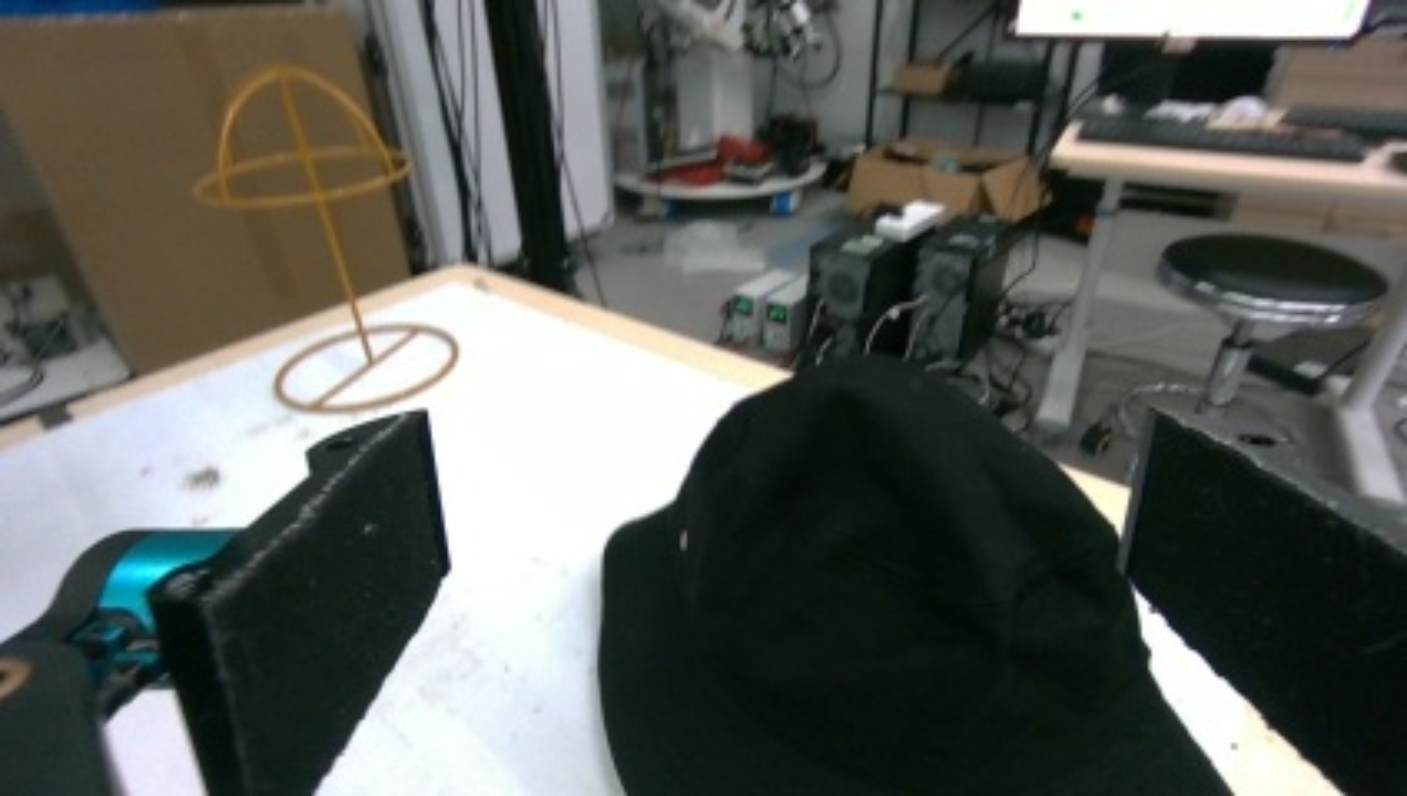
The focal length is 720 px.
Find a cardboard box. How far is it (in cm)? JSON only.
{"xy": [980, 180], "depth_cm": 243.2}
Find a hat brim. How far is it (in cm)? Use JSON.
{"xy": [691, 747], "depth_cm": 30.7}
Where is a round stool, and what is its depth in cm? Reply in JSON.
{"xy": [1272, 280], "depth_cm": 117.5}
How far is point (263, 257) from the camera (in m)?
1.92
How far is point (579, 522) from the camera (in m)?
0.48
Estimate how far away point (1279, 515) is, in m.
0.07
